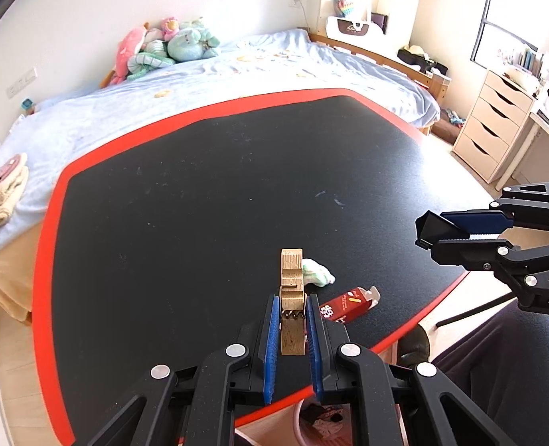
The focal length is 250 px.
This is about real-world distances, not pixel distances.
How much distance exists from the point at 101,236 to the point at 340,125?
1.396 feet

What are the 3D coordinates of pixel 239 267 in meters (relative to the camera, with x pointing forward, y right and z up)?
(0.236, -0.035, -0.043)

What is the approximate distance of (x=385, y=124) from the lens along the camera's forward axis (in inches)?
17.15

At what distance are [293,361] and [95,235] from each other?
11.11 inches

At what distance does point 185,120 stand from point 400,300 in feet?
1.538

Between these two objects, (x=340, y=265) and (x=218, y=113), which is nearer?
(x=340, y=265)

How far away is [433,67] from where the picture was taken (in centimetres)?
141.2

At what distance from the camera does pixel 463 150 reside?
1201 mm

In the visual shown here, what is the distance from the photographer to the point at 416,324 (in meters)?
0.193

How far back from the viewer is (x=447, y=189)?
12.51 inches

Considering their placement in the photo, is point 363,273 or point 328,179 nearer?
point 363,273

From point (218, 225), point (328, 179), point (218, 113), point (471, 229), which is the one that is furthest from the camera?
point (218, 113)

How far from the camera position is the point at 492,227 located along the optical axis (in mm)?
120

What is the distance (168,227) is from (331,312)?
0.199 metres

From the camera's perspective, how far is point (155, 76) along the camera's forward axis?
894 millimetres

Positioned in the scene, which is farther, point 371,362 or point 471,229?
point 471,229

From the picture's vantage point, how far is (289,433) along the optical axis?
0.448m

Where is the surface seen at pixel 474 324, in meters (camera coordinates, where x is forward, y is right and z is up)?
(0.596, 0.705, -0.344)

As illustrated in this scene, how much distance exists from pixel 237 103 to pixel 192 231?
34.0 centimetres

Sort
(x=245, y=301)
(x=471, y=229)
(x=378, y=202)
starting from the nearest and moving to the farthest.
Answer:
(x=471, y=229) < (x=245, y=301) < (x=378, y=202)

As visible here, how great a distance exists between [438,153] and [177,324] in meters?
0.499

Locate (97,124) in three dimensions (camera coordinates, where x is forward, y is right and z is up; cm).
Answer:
(62.6, -60.7, 34.6)

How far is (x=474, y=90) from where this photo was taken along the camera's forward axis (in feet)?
4.221
